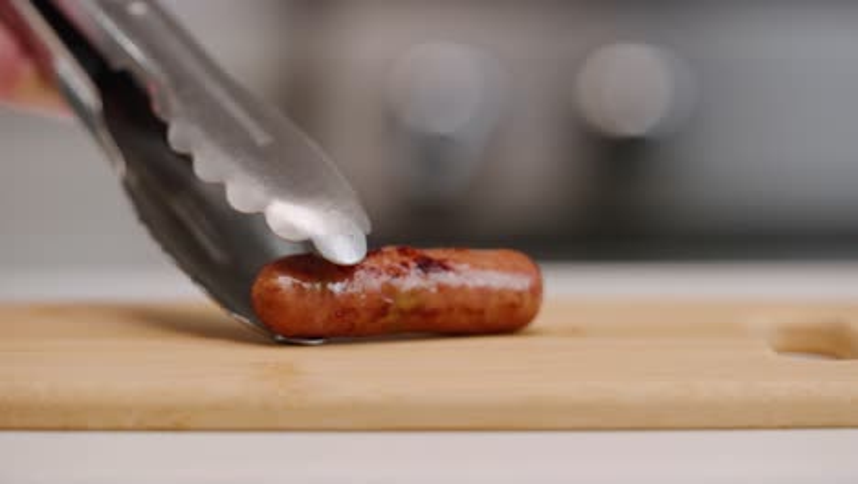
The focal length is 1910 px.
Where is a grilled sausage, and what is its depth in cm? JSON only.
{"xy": [400, 292], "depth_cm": 61.9}
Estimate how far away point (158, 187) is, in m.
0.668
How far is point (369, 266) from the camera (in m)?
0.620
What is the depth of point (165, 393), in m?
0.559
